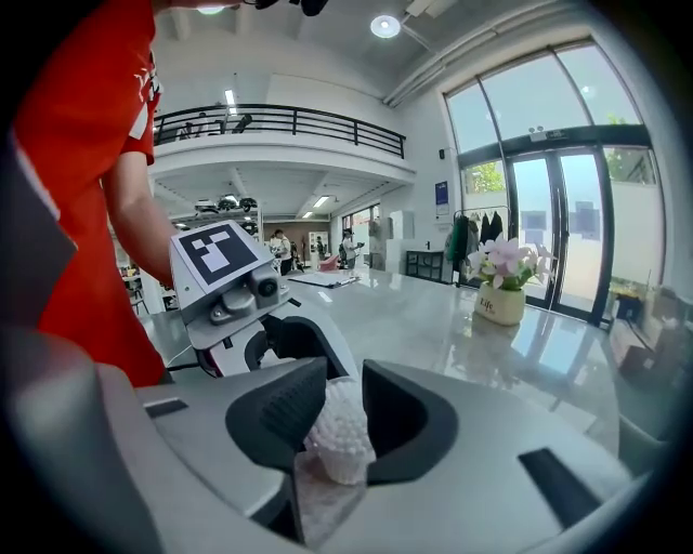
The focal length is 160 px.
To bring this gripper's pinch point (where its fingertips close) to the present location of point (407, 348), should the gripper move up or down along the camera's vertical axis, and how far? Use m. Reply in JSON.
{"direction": "down", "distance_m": 0.057}

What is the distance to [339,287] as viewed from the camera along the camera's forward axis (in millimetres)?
572

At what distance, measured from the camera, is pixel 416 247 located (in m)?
3.05

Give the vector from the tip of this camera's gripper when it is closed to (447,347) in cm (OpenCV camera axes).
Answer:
(15.7, 5.6, 10.4)

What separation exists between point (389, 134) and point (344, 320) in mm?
3790

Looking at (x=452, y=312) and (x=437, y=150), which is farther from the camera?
(x=437, y=150)

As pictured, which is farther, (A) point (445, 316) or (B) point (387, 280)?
(B) point (387, 280)

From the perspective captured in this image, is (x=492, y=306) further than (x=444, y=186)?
No

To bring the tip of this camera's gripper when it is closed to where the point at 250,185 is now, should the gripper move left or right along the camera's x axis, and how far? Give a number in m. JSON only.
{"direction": "left", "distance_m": 2.075}

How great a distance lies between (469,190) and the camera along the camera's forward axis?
82.53 inches

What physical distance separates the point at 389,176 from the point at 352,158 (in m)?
0.76

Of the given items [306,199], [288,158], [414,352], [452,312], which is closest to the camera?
[414,352]

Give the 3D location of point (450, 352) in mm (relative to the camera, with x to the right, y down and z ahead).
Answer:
(149, 111, 200)

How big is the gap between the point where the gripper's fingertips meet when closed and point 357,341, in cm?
15.7

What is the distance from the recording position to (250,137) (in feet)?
5.32

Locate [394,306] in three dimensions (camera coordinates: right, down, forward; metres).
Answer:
(0.114, 0.076, 0.384)

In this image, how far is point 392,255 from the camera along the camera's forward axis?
319.5 cm

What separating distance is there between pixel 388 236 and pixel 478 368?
3.44 m

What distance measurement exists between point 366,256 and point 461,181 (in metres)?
2.94

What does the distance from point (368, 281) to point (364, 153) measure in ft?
8.75

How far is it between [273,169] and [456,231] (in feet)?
10.39

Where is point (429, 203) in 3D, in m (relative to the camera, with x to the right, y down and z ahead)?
(1.459, -1.290, 2.607)

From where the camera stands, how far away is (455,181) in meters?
2.10

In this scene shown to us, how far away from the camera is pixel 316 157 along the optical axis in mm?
2097

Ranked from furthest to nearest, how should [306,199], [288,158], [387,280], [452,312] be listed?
[306,199], [288,158], [387,280], [452,312]

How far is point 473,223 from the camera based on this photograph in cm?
191.9

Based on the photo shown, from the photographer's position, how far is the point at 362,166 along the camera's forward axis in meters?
2.39
